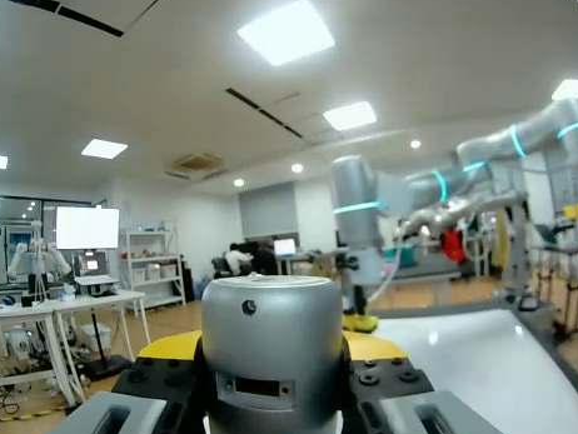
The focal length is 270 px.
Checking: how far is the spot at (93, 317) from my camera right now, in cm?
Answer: The depth is 175.6 cm.
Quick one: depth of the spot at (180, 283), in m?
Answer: It's 4.776 m away.
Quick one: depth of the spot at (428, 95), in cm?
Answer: Depth: 277.7 cm.
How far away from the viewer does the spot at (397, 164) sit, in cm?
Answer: I'd estimate 497.3 cm.
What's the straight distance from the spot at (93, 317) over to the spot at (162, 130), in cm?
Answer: It's about 239.3 cm.
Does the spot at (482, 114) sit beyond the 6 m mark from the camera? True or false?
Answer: False.
